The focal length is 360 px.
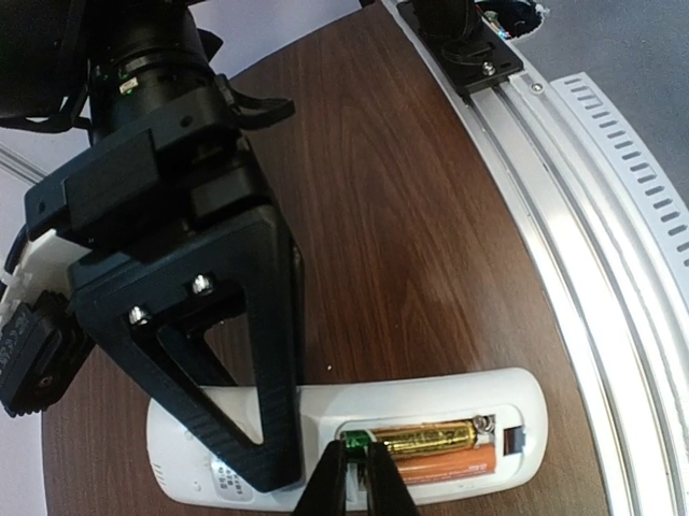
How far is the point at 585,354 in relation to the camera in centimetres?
18.5

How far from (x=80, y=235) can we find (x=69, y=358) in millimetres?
71

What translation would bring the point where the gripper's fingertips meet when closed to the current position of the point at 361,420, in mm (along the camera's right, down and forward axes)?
(1, -8, 9)

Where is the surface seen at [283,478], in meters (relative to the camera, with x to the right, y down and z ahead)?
(-0.020, 0.062, 0.093)

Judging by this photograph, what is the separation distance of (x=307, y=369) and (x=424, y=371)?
0.281 feet

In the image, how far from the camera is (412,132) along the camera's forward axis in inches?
11.52

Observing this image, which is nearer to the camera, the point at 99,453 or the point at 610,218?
the point at 610,218

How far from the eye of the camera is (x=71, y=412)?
0.363m

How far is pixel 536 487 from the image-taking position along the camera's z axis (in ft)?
0.554

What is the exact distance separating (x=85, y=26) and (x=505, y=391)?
18.9cm

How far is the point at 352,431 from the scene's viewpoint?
0.327 feet

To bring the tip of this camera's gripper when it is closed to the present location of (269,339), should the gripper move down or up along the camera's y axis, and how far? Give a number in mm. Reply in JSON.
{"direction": "up", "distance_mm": 35}

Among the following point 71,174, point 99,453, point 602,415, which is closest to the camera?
point 71,174

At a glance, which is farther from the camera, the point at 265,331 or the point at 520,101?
the point at 520,101

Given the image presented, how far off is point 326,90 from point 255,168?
31.7 cm

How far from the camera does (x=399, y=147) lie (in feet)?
0.958

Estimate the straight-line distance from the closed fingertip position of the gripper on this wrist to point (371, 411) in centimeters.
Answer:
1.5

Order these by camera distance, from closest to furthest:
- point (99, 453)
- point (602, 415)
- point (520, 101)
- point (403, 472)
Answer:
point (403, 472), point (602, 415), point (520, 101), point (99, 453)

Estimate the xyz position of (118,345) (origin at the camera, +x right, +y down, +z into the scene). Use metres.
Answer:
(-0.064, 0.021, 0.084)

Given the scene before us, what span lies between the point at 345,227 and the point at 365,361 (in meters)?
0.107

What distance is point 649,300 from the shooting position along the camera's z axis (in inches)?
6.90

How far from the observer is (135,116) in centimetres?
9.3

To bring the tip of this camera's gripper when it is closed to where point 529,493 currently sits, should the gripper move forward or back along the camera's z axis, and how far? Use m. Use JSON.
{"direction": "forward", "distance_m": 0.076}

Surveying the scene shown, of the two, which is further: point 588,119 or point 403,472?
point 588,119

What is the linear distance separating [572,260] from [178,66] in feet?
0.780

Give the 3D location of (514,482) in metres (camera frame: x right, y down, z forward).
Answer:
(0.056, 0.075, 0.103)

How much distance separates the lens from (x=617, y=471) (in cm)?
15.1
